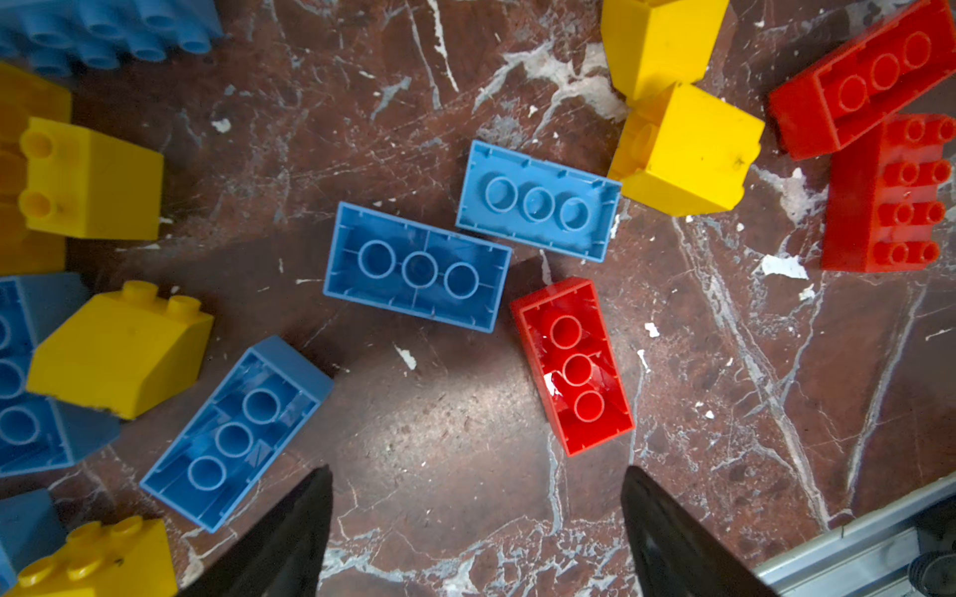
Query: Which side edge of the image does the blue lego at (x=274, y=388) fail to be nearer to than the red lego at (x=559, y=318), left or right?
Result: right
Query: Would it be false to say the red lego at (x=559, y=318) is to the left of the blue lego at (x=274, y=388) from the camera's view?
Result: yes
